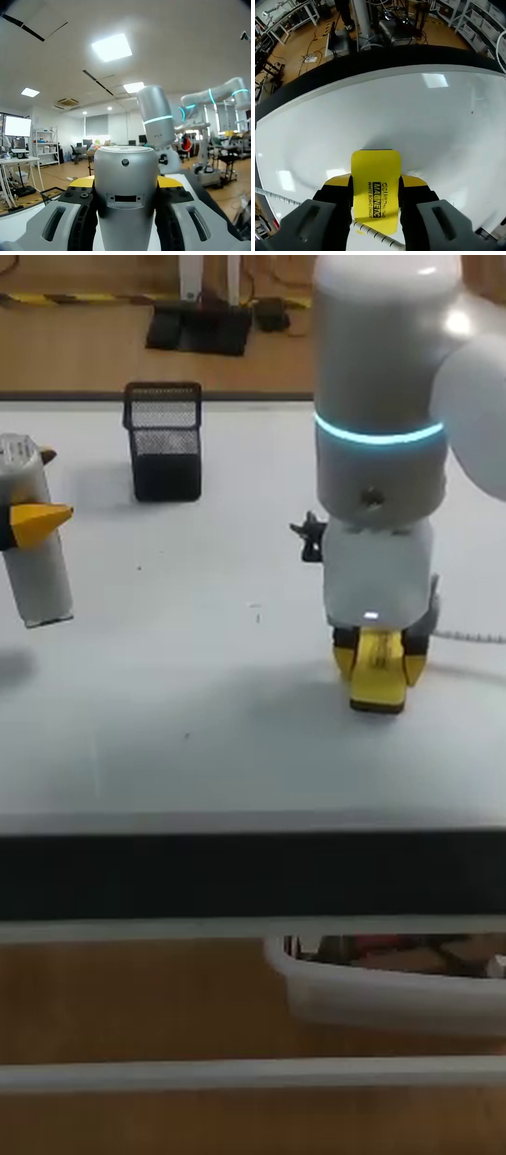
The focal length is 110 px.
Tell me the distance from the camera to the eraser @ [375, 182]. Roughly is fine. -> 90 millimeters
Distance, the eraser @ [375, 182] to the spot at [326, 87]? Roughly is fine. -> 158 millimeters
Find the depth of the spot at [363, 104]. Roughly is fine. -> 150 millimeters
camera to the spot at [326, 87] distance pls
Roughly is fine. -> 158 millimeters
